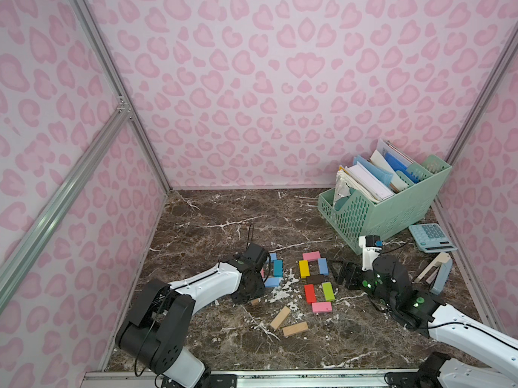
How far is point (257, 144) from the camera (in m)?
1.115
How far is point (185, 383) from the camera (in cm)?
60.6
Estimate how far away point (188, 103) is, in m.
0.982
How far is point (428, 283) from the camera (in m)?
0.927
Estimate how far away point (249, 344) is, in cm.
82.7
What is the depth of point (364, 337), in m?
0.836
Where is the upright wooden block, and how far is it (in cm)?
(298, 327), 84.4 cm
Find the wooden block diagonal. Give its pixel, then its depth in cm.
(276, 323), 85.9 cm
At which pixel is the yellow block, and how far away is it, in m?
(304, 264), 0.986 m
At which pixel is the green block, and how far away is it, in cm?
(327, 287), 92.3 cm
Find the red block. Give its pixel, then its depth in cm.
(310, 291), 92.2 cm
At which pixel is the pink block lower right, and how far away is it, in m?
(319, 307), 0.888 m
